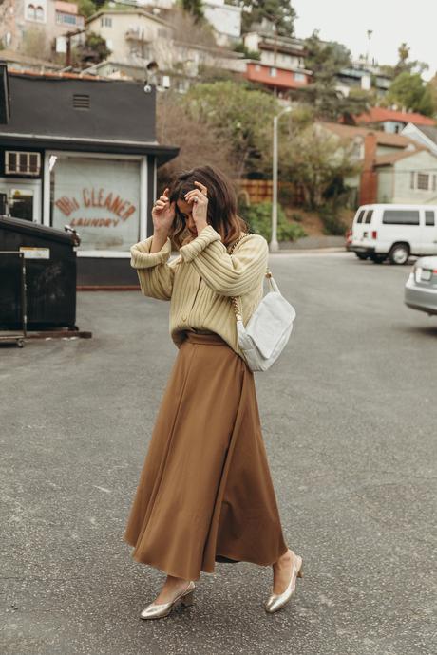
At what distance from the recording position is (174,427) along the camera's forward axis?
3.43 metres

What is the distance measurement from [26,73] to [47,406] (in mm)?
12889

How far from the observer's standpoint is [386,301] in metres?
18.5

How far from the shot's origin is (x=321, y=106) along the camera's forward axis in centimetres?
7631

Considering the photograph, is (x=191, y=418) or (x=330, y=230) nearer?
(x=191, y=418)

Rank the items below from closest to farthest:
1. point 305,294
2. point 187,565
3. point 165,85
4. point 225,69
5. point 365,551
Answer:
point 187,565
point 365,551
point 305,294
point 165,85
point 225,69

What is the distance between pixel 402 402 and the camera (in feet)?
27.3

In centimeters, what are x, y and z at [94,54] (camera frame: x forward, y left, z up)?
(6656, 968, 2132)

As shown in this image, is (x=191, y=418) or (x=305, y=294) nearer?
(x=191, y=418)

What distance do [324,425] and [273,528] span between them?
3765 mm

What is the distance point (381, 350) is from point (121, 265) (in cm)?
873

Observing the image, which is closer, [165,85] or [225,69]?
[165,85]

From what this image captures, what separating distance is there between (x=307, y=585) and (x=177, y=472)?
3.22 ft

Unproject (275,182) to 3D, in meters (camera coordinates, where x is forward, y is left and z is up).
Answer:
(40.53, -2.69, 6.89)

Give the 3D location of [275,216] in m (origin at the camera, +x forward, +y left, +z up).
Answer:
(41.59, -2.76, 5.40)

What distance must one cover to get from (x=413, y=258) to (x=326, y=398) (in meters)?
26.5

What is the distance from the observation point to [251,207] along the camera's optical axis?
45156mm

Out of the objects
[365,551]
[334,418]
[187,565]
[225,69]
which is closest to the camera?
[187,565]

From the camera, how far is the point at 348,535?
14.9ft

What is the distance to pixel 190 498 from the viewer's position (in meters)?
3.31

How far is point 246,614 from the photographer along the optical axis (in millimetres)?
3529

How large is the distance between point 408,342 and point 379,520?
796cm

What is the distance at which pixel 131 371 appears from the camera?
9484mm
